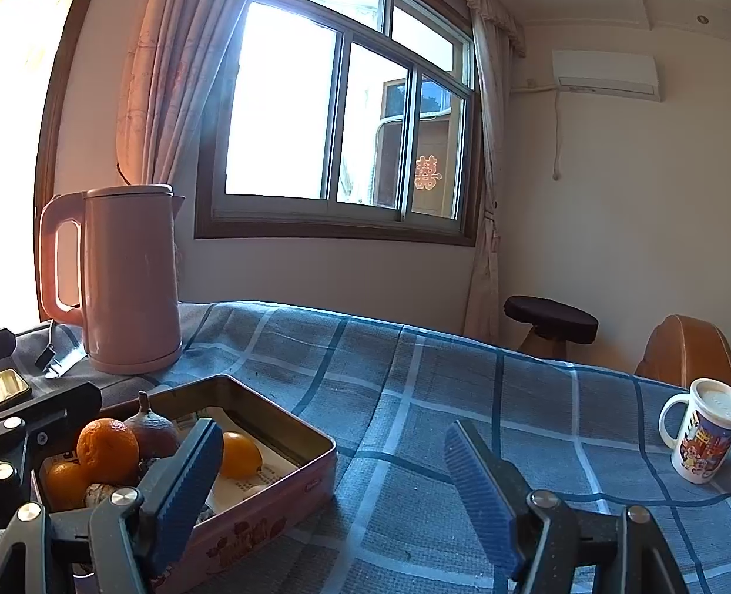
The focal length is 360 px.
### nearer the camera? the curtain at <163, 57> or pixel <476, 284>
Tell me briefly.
The curtain at <163, 57>.

